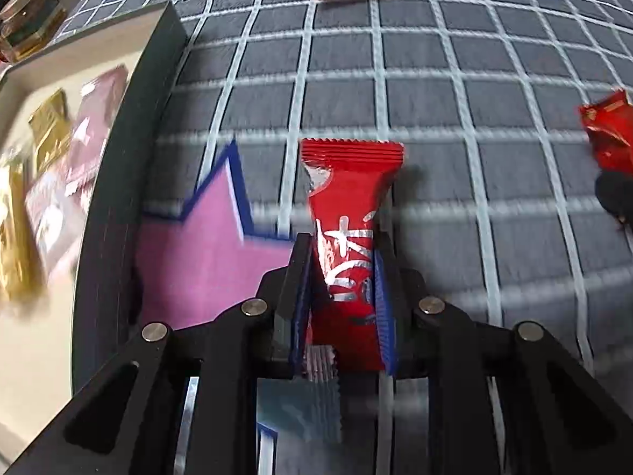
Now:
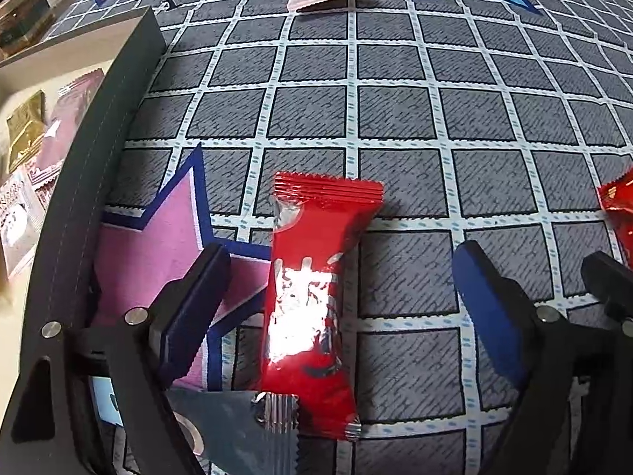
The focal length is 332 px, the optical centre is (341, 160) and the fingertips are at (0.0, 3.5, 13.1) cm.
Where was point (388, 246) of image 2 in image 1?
[419, 225]
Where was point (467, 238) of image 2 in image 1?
[491, 223]
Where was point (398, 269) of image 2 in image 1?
[429, 246]
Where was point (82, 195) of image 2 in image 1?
[120, 193]
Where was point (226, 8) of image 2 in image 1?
out of view
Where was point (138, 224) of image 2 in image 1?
[178, 219]
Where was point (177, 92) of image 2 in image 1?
[205, 86]
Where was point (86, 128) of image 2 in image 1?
[120, 126]
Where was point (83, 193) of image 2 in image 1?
[121, 191]
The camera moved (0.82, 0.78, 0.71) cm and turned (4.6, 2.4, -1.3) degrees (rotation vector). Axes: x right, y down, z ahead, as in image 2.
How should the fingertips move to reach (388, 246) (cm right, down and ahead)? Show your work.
Match in image 1: (419, 225)
Lens distortion: too large to triangulate
Depth: about 12.1 cm
Right of the camera = (x - centre x) * depth / focal length = (388 - 341) * 12.1 / 332 = 1.7 cm
Down from the camera = (y - centre y) * depth / focal length = (246 - 160) * 12.1 / 332 = 3.1 cm
From the fingertips = (right, down, depth) - fingertips = (1.7, 3.1, 12.1) - (0.0, 3.5, 13.1) = (1.7, -0.4, -1.0) cm
Between the fingers? yes
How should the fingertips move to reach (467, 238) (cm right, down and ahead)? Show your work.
Match in image 1: (491, 223)
Lens distortion: large, but it has little effect on this depth
Corrected for the turn = (491, 223) rotated by (-4.6, -2.4, 1.3) degrees = (475, 253)
Parallax in y = 253 - 238 = 15 px
Pixels from centre = 253 - 160 = 93 px
Depth = (focal length * move down - pixels from centre * move ahead) / parallax = (332 * 0.78 - 93 * 0.71) / 15 = (258.96 - 66.03) / 15 = 192.93 / 15 = 12.9 cm
Right of the camera: about 5.3 cm
Down from the camera: about 3.3 cm
From the fingertips = (right, down, depth) - fingertips = (5.3, 3.3, 12.9) - (0.0, 3.5, 13.1) = (5.3, -0.2, -0.2) cm
Between the fingers? no
